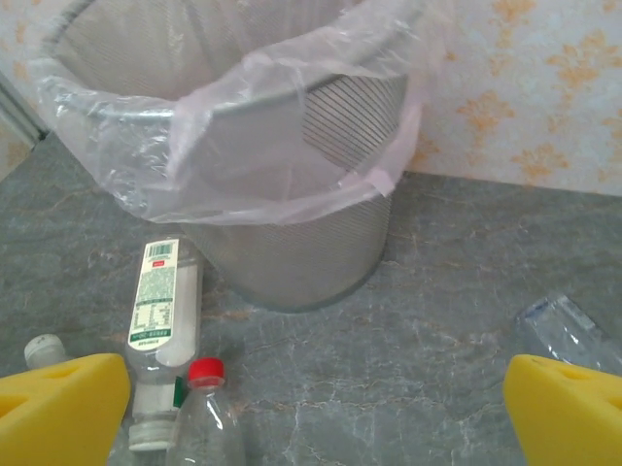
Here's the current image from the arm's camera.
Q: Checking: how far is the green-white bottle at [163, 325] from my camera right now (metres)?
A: About 0.355m.
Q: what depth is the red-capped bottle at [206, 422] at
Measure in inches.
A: Maybe 13.2in.
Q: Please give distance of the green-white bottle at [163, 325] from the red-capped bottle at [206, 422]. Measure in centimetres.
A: I get 9.6cm.
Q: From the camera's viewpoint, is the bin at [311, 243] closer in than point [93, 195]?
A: yes
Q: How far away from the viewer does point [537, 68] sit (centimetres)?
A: About 36.5cm from the camera.
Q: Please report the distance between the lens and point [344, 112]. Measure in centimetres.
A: About 20.2cm.
